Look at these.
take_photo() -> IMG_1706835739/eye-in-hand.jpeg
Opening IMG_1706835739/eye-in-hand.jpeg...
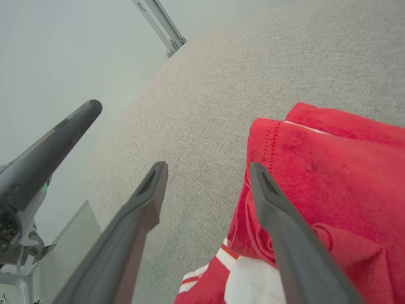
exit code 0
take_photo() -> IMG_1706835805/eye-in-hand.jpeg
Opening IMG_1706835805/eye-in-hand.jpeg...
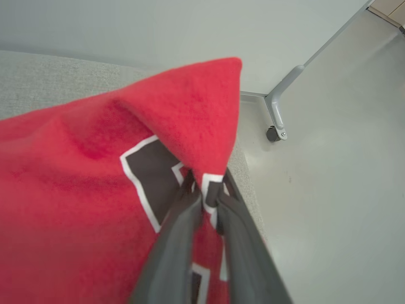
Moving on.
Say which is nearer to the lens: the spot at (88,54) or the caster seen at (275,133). spot at (88,54)
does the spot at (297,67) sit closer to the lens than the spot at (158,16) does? Nope.
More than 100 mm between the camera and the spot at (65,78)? Yep.
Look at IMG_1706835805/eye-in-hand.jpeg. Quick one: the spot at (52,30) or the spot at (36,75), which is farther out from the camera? spot at (52,30)
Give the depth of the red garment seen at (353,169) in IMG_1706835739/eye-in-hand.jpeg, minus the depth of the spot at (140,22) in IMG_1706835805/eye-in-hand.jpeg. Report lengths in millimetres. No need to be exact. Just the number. -369
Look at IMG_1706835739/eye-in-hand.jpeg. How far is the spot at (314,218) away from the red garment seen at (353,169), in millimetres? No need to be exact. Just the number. 31
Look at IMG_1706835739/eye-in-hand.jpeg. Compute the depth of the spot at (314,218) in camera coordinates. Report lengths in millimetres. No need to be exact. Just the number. 109
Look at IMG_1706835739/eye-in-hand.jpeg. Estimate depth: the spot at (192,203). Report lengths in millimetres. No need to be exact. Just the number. 211
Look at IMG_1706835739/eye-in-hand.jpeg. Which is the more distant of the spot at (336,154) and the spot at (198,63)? spot at (198,63)
